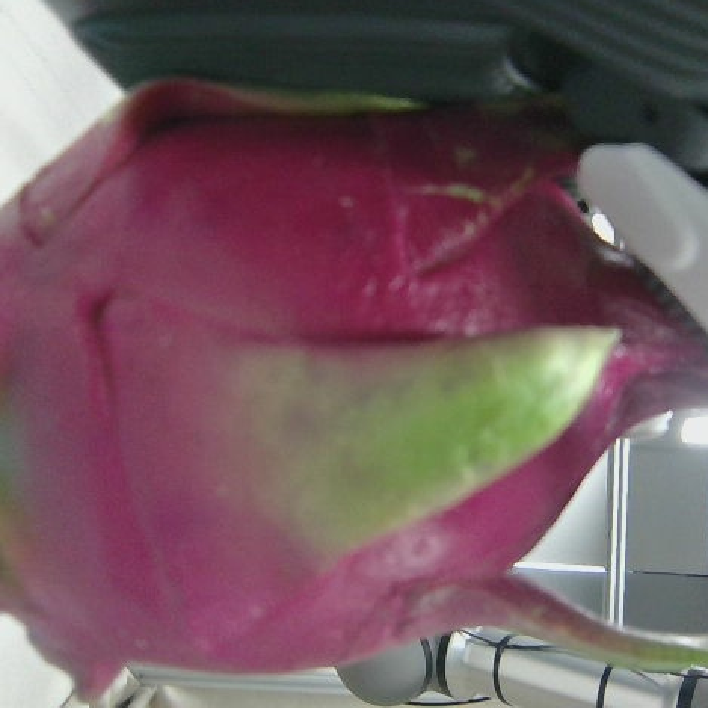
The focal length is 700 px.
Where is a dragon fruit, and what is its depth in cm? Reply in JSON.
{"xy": [249, 397], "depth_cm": 8.7}
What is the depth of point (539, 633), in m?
0.115
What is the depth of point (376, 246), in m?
0.087
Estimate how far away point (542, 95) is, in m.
0.086
